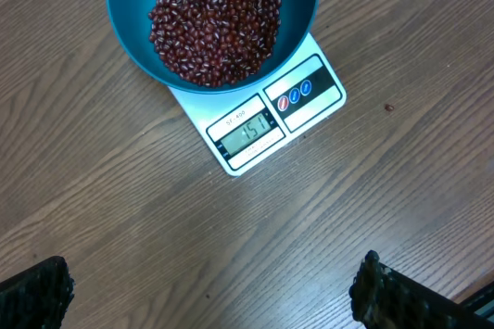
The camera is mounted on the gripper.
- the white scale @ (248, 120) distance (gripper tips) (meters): 0.243
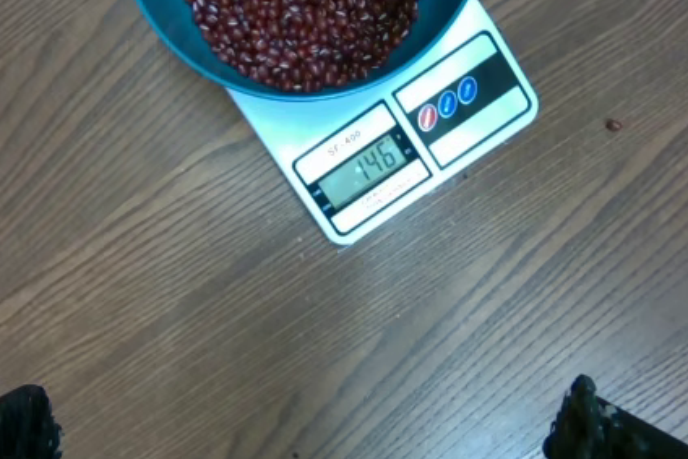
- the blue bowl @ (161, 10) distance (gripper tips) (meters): 0.226
